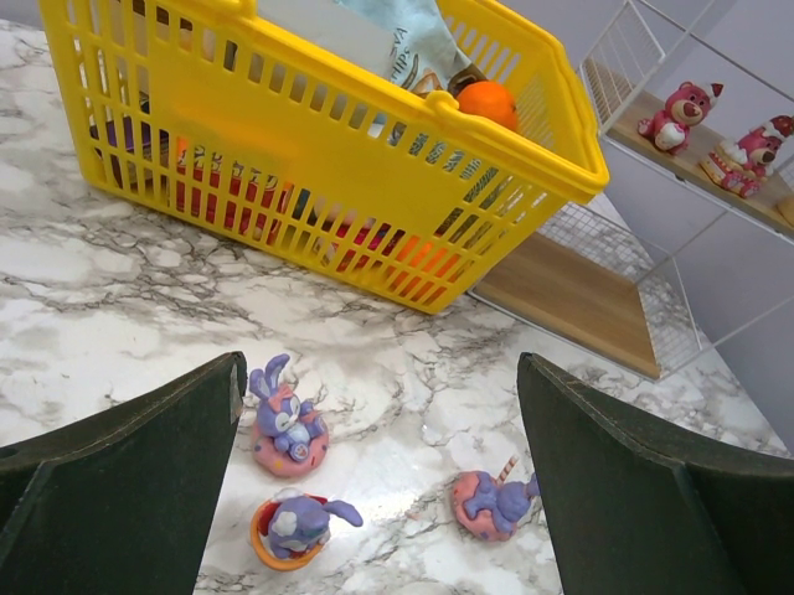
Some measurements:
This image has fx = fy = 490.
Prompt: How far must the end effector move forward until its tips are level with the pink toy @ 690,104? Tell me briefly.
Response: The axial distance from the jaws to the pink toy @ 690,104 is 33.1 centimeters.

Prompt: How far must the end effector move forward until its tips are level with the pink-and-purple toy @ 290,433? Tell me briefly.
Response: The axial distance from the jaws to the pink-and-purple toy @ 290,433 is 8.0 centimeters.

Prompt: How far to the side of the end effector does the pink-and-purple toy @ 290,433 lie? Tell me briefly.
Response: Measured sideways from the fingers, the position of the pink-and-purple toy @ 290,433 is 7.7 centimeters left.

Prompt: L/R offset to the pink toy @ 690,104 from the tips? Tell me briefly.
Response: The side-to-side move that centers the gripper on the pink toy @ 690,104 is 26.6 centimeters right.

